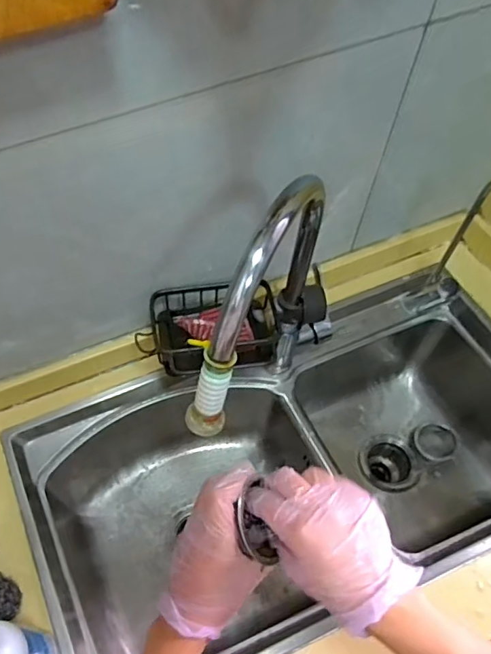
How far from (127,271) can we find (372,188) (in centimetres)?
36.9

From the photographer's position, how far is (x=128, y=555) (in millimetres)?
761

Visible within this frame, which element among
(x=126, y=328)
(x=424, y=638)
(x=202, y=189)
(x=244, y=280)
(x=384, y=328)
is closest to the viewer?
(x=424, y=638)

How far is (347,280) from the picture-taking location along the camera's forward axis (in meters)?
0.899

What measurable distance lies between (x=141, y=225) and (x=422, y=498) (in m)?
0.645

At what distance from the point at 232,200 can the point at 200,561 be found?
1.444 feet

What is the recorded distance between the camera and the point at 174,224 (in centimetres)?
64.7

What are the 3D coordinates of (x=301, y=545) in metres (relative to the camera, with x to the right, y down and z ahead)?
(0.039, 0.162, 0.351)

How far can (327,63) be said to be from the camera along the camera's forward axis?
23.40 inches

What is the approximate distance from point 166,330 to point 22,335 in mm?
192

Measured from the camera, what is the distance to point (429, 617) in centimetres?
34.4

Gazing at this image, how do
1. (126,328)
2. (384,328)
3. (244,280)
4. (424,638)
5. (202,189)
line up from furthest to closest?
(384,328) → (126,328) → (202,189) → (244,280) → (424,638)

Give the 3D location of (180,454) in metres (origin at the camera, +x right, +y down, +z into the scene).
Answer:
(-0.122, 0.242, 0.891)

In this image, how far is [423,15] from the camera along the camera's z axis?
612mm

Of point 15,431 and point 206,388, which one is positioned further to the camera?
point 15,431

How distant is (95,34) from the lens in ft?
1.464

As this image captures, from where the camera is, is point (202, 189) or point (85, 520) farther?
point (85, 520)

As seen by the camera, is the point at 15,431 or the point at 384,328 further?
the point at 384,328

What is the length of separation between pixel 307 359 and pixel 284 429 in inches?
4.64

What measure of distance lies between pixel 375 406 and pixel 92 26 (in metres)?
0.740

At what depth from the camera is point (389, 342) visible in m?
0.999

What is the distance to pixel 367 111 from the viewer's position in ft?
2.221

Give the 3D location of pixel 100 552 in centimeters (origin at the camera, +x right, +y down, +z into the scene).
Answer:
(-23.8, 37.4, 75.6)
